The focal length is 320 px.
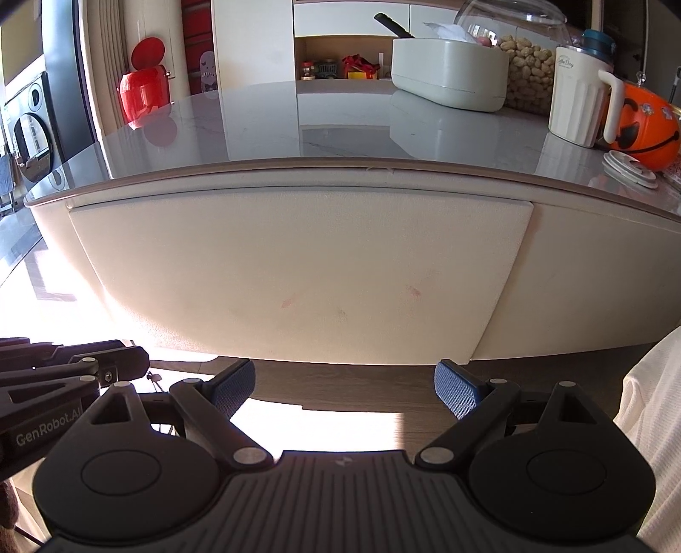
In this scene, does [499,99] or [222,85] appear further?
[222,85]

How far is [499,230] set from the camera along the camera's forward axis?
0.24 m

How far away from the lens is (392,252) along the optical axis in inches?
10.15

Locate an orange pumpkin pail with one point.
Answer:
(647, 128)

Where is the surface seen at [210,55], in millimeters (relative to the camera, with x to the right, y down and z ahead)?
(-773, -1332, 1337)

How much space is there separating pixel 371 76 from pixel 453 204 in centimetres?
156.4

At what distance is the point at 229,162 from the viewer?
20.8 centimetres

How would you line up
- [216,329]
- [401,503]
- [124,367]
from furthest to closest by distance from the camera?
1. [216,329]
2. [124,367]
3. [401,503]

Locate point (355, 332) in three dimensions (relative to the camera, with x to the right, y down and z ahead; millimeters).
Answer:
(10, 46, 332)

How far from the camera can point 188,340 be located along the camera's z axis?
14.27 inches

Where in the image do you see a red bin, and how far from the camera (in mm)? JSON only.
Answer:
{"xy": [145, 94], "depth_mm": 1011}

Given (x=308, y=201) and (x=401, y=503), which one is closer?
(x=401, y=503)

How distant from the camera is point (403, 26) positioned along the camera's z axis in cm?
112.6

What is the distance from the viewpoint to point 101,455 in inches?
1.71

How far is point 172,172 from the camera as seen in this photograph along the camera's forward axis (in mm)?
210

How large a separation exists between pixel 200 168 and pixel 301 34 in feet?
4.90

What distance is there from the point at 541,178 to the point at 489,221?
57 mm

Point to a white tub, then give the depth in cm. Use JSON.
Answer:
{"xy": [447, 72], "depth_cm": 33.8}

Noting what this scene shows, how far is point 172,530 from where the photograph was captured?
0.03m

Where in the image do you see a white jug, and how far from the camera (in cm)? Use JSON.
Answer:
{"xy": [579, 98], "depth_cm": 26.8}

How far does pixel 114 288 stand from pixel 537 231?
17.71 inches
